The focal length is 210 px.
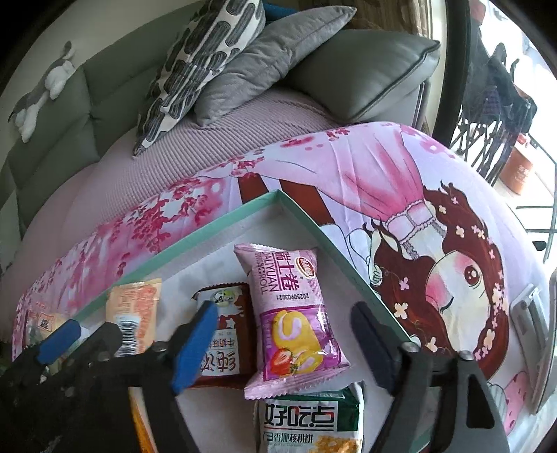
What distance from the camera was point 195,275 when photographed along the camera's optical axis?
18.8cm

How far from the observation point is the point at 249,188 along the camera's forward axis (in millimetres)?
237

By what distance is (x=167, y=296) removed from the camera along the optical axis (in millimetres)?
180

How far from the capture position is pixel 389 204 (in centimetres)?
19.8

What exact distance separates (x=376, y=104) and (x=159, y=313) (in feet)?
1.430

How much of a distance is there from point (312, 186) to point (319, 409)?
205mm

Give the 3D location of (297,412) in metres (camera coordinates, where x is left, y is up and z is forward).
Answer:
(-0.009, -0.095, 0.096)

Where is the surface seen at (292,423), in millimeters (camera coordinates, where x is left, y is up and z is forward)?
(-6, -102, 92)

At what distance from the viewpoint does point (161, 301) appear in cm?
17.7

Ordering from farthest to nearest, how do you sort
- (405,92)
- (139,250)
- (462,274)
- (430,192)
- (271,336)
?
(405,92) > (139,250) > (430,192) > (462,274) > (271,336)

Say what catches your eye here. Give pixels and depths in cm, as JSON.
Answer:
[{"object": "brown-and-white pack", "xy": [226, 335], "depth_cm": 12.9}, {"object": "green-and-white biscuit pack", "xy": [310, 422], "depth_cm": 9.1}, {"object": "pink swiss-roll pack", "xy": [292, 314], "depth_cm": 11.6}]

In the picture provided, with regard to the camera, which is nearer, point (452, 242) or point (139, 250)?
point (452, 242)

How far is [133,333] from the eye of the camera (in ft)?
0.406

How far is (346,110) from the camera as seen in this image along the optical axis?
1.004ft

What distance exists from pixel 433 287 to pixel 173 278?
23.7 cm

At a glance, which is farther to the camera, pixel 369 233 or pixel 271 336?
pixel 369 233

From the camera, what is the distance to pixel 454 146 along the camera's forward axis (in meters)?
0.846

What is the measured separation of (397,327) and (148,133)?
49.6 cm
